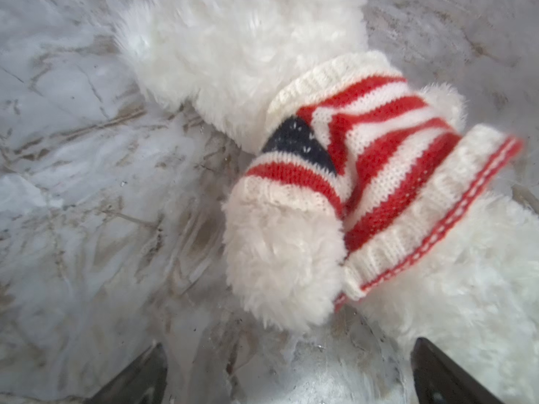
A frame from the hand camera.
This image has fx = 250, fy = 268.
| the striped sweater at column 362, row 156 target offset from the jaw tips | right: 0.030 m, up: 0.064 m, forward: 0.033 m |
